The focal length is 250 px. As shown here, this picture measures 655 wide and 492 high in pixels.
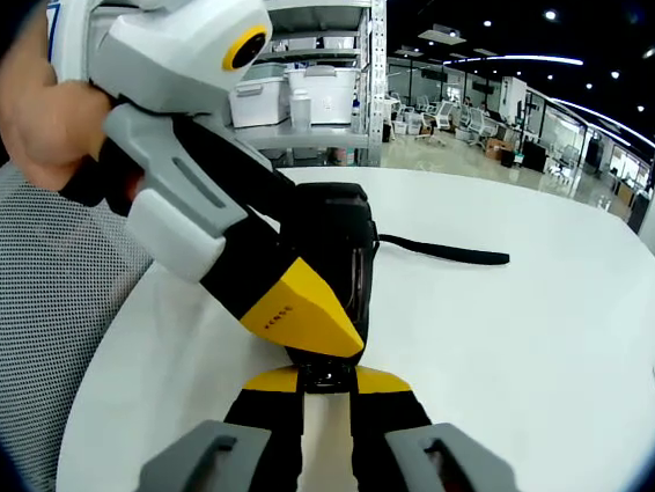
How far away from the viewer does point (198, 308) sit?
160 millimetres

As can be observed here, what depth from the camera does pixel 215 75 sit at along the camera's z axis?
8.9cm

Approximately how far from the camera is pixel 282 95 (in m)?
0.99

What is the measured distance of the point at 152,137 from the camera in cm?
7.1

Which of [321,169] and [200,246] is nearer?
[200,246]

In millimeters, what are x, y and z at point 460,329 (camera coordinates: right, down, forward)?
(89, 55, 141)

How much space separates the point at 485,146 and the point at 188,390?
489.2cm

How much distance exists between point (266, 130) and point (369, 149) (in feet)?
1.51

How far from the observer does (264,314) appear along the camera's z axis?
0.08m

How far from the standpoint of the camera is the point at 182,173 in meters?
0.07

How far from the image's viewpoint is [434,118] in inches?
152.00

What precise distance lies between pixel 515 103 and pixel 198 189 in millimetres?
6083

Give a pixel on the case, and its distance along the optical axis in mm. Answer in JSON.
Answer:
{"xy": [331, 244], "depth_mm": 100}

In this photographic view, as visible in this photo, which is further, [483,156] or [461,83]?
[461,83]

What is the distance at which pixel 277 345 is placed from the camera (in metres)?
0.14

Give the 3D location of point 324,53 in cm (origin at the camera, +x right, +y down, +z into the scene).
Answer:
(-2.6, -156.2, 155.1)

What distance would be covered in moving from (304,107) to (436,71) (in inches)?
218.73

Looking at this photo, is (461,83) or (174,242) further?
(461,83)
